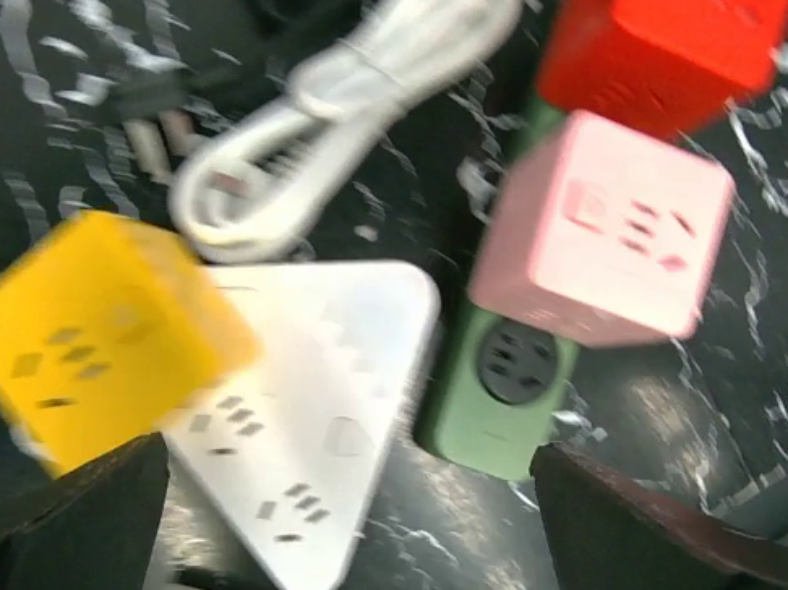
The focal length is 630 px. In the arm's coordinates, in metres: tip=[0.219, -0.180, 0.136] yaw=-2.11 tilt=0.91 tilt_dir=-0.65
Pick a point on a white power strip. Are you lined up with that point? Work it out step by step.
White power strip: at (284, 444)
Spot straight below the gripper: (320, 428)
Error right in the image ≈ -0.014 m
Error up in the image ≈ -0.006 m
Image right, in the arm's axes = (cos(yaw), sin(yaw)) = (cos(-2.11), sin(-2.11)) = (-0.513, -0.858)
Image up, in the arm's axes = (-sin(yaw), cos(yaw)) = (0.858, -0.513)
Move = error right × image right + error up × image up = -0.014 × (-0.513, -0.858) + (-0.006) × (0.858, -0.513) = (0.002, 0.015) m
New position = tip + move = (0.219, -0.180) + (0.002, 0.015) = (0.221, -0.165) m
Length of the move = √(0.002² + 0.015²) = 0.015 m
Lined up (within 0.02 m)? 0.015 < 0.02, so yes
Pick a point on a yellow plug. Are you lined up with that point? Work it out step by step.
Yellow plug: at (104, 326)
Spot straight below the gripper: (320, 428)
Error right in the image ≈ -0.066 m
Error up in the image ≈ 0.032 m
Image right, in the arm's axes = (cos(yaw), sin(yaw)) = (cos(-2.11), sin(-2.11)) = (-0.513, -0.858)
Image up, in the arm's axes = (-sin(yaw), cos(yaw)) = (0.858, -0.513)
Move = error right × image right + error up × image up = -0.066 × (-0.513, -0.858) + 0.032 × (0.858, -0.513) = (0.061, 0.040) m
New position = tip + move = (0.219, -0.180) + (0.061, 0.040) = (0.280, -0.140) m
Length of the move = √(0.061² + 0.040²) = 0.073 m
Lined up (within 0.02 m)? 0.073 ≥ 0.02, so no
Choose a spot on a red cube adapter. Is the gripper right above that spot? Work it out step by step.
Red cube adapter: at (647, 51)
Spot straight below the gripper: (320, 428)
Error right in the image ≈ 0.104 m
Error up in the image ≈ 0.128 m
Image right, in the arm's axes = (cos(yaw), sin(yaw)) = (cos(-2.11), sin(-2.11)) = (-0.513, -0.858)
Image up, in the arm's axes = (-sin(yaw), cos(yaw)) = (0.858, -0.513)
Move = error right × image right + error up × image up = 0.104 × (-0.513, -0.858) + 0.128 × (0.858, -0.513) = (0.056, -0.155) m
New position = tip + move = (0.219, -0.180) + (0.056, -0.155) = (0.275, -0.335) m
Length of the move = √(0.056² + (-0.155)²) = 0.165 m
Lined up (within 0.02 m)? 0.165 ≥ 0.02, so no
